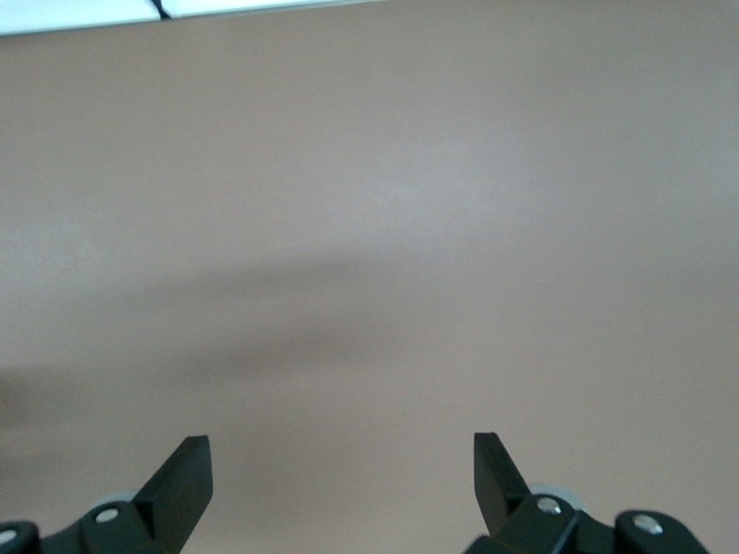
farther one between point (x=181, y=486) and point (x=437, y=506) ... point (x=437, y=506)
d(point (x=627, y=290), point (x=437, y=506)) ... 38.4 cm
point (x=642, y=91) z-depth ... 55.7 cm
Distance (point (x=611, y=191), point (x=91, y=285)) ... 67.1 cm
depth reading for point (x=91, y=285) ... 55.9 cm
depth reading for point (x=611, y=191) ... 56.8 cm
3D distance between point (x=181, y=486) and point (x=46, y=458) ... 61.2 cm
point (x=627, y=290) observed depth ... 58.2 cm
